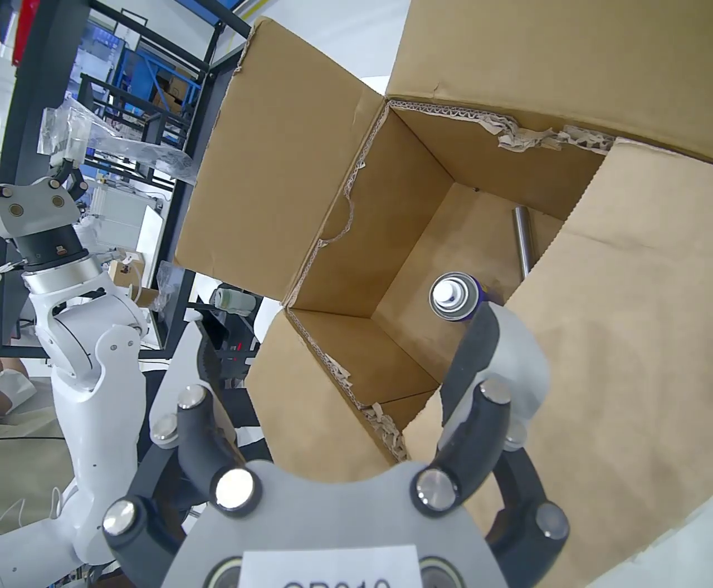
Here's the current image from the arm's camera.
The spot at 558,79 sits 133mm from the camera.
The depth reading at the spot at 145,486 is 74mm.
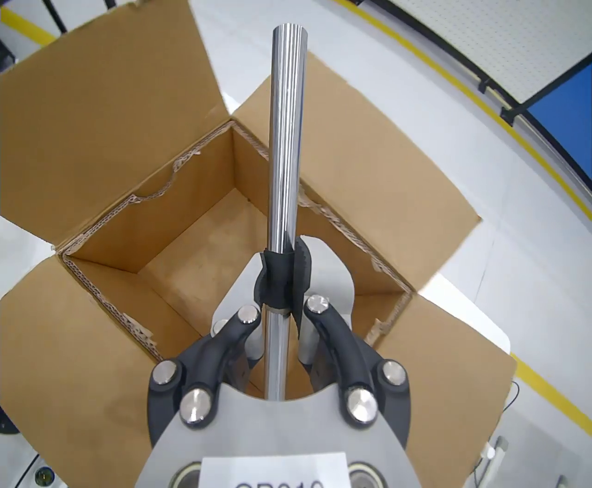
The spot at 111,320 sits 199mm from the camera.
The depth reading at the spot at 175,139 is 232mm.
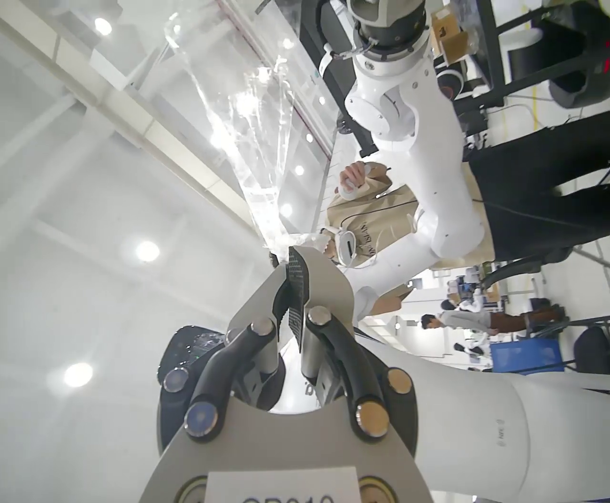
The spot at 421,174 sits 332mm from the camera.
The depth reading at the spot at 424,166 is 318mm.
